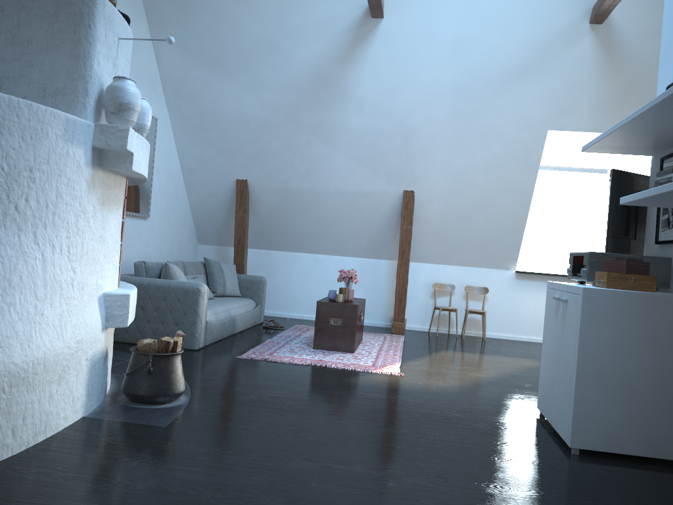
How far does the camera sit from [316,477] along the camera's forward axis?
2.58 m

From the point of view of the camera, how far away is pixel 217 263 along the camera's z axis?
7.20m

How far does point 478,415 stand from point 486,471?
1.04 metres

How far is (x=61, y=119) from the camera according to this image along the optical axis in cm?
292

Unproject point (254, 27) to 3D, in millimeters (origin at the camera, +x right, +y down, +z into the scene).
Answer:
(-907, -2468, 6408)

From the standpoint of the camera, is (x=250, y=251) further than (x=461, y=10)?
Yes

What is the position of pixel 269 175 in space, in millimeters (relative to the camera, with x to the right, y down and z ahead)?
(-884, -1005, 7650)

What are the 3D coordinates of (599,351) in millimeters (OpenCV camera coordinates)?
(1436, 540, 3180)

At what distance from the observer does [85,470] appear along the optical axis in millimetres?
2448

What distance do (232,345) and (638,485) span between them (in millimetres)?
3857

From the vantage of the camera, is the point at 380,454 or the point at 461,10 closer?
the point at 380,454

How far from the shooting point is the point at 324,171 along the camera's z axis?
747 cm

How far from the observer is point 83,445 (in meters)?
2.73

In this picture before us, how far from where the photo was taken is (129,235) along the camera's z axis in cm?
656

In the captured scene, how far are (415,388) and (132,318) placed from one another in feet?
7.12

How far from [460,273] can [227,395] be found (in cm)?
498

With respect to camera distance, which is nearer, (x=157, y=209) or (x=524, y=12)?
(x=524, y=12)

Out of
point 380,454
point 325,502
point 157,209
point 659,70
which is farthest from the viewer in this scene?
point 157,209

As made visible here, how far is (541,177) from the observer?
45.2 feet

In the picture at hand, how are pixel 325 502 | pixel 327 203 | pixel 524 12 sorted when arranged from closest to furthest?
pixel 325 502 → pixel 524 12 → pixel 327 203

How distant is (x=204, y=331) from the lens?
5.46 m

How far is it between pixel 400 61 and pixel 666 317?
4214 mm

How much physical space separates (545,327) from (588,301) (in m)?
0.86
